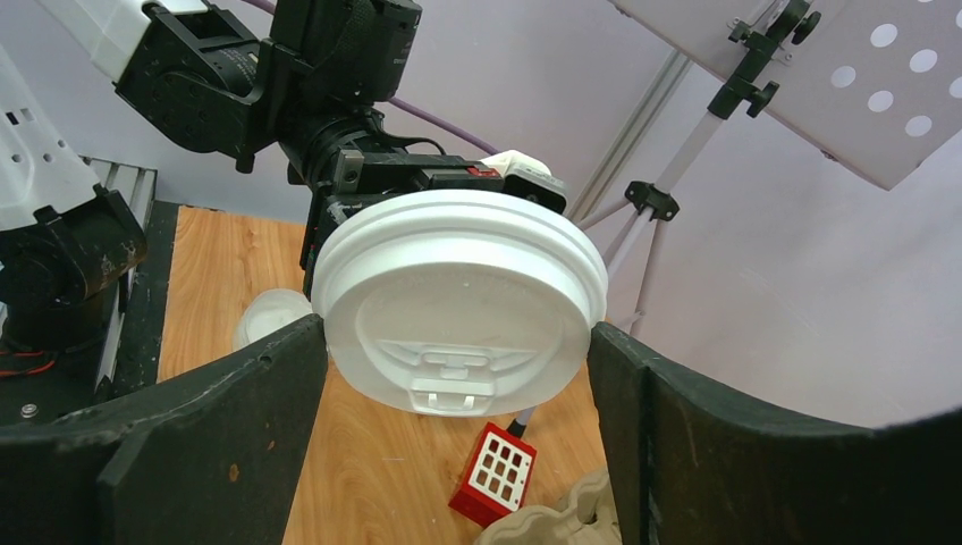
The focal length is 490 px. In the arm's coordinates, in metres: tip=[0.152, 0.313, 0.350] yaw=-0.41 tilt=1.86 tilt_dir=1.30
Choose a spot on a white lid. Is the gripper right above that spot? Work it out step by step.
White lid: at (458, 292)
Going straight down, the gripper lands: below the picture
Error right in the picture ≈ -0.009 m
Error up in the picture ≈ -0.015 m (measured in the arm's xy plane; from this camera angle, the point appears above the landing spot)
Picture right, in the arm's axes = (cos(yaw), sin(yaw)) = (cos(-0.41), sin(-0.41)) = (0.917, -0.399)
Picture up, in the arm's axes = (-sin(yaw), cos(yaw)) = (0.399, 0.917)
Move = error right × picture right + error up × picture up = -0.009 × (0.917, -0.399) + (-0.015) × (0.399, 0.917) = (-0.014, -0.010) m
Goal = tip + move = (0.152, 0.313) + (-0.014, -0.010) = (0.138, 0.303) m
Length of the move = √((-0.014)² + (-0.010)²) = 0.017 m
Lined up (within 0.02 m)? 0.017 < 0.02, so yes
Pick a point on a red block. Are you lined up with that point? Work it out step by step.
Red block: at (496, 479)
Going straight down, the gripper lands: below the picture
Error right in the picture ≈ 0.167 m
Error up in the picture ≈ 0.185 m
Picture right, in the arm's axes = (cos(yaw), sin(yaw)) = (cos(-0.41), sin(-0.41)) = (0.917, -0.399)
Picture up, in the arm's axes = (-sin(yaw), cos(yaw)) = (0.399, 0.917)
Move = error right × picture right + error up × picture up = 0.167 × (0.917, -0.399) + 0.185 × (0.399, 0.917) = (0.227, 0.103) m
Goal = tip + move = (0.152, 0.313) + (0.227, 0.103) = (0.379, 0.416) m
Length of the move = √(0.227² + 0.103²) = 0.249 m
Lined up (within 0.02 m)? 0.249 ≥ 0.02, so no
